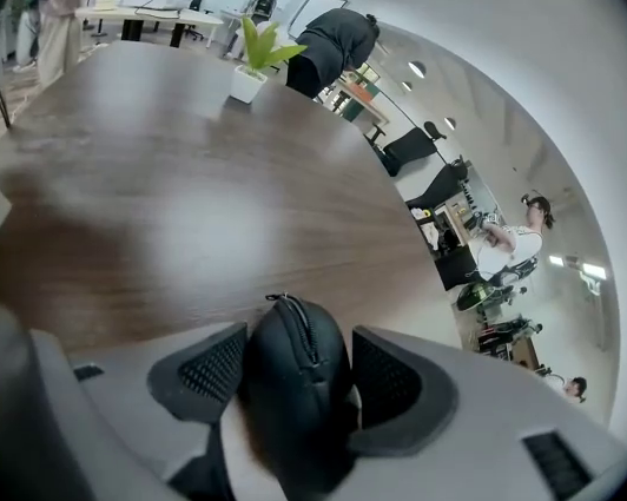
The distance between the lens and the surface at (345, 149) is 37.5 centimeters.
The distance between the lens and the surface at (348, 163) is 34.0 centimeters.
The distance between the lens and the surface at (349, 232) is 23.1 centimeters.
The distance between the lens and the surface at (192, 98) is 16.1 centimeters.
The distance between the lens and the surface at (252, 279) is 12.7 centimeters.
